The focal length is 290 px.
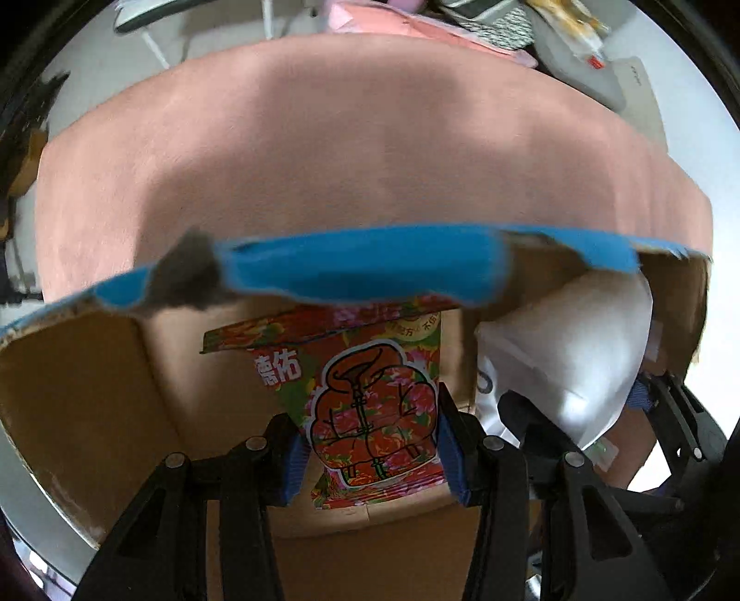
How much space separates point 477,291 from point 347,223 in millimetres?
80

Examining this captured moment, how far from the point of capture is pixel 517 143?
14.3 centimetres

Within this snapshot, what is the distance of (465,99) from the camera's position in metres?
0.129

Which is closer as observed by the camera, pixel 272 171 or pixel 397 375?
pixel 397 375

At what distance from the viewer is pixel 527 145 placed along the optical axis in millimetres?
145

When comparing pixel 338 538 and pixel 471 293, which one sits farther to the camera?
pixel 338 538

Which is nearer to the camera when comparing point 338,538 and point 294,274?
point 294,274

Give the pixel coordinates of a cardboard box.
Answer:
[93, 393]

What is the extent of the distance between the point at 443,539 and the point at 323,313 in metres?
0.233

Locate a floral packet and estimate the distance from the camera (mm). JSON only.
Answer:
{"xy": [370, 416], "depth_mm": 92}

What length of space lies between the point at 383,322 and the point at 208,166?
0.121 metres

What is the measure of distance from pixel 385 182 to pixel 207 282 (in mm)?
105

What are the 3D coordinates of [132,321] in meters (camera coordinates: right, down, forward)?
(-0.136, 0.004, 0.118)

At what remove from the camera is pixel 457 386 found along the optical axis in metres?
0.175

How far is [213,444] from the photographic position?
155mm

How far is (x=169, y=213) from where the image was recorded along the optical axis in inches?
4.48

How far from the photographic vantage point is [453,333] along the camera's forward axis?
0.163 meters

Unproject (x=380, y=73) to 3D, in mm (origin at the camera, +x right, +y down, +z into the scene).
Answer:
(5, -135, 117)

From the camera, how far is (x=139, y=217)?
10.9cm
